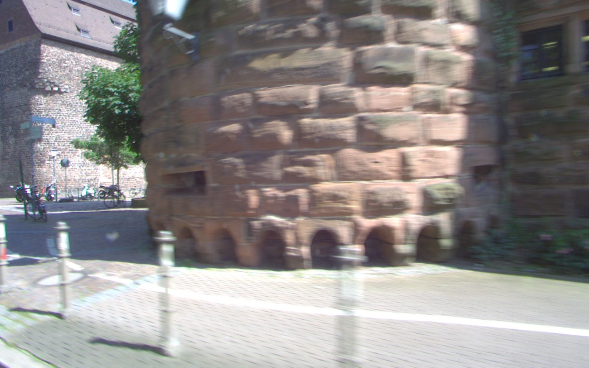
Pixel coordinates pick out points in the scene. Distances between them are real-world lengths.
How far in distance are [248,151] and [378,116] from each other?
176 cm

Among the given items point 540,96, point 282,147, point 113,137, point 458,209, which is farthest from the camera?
point 113,137

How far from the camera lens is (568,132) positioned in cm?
557

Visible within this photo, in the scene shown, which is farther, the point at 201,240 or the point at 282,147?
the point at 201,240

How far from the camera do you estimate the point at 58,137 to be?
107ft

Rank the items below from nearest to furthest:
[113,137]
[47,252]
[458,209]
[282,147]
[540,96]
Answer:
[282,147] < [458,209] < [540,96] < [47,252] < [113,137]

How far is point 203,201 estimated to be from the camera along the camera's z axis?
5.03m

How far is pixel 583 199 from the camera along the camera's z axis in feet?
18.2

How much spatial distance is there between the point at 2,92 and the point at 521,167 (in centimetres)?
4419

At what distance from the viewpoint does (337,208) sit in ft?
14.9

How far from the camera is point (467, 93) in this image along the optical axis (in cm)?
496

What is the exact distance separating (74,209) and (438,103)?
58.4 ft

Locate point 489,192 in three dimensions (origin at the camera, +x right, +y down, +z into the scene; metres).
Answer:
(3.04, 0.13, 5.55)

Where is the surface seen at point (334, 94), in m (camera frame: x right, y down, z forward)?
(0.50, -1.08, 4.44)

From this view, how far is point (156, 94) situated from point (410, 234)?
4410mm

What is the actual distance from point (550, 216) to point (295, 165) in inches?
171

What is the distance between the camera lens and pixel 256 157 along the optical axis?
4.68 meters

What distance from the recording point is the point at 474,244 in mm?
5257

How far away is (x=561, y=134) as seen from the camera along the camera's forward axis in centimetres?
562

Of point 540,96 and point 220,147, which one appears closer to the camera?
point 220,147

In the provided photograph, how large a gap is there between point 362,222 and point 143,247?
165 inches

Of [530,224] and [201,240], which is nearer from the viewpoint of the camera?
[201,240]

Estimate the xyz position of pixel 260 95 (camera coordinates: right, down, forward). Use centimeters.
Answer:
(-44, -112, 464)
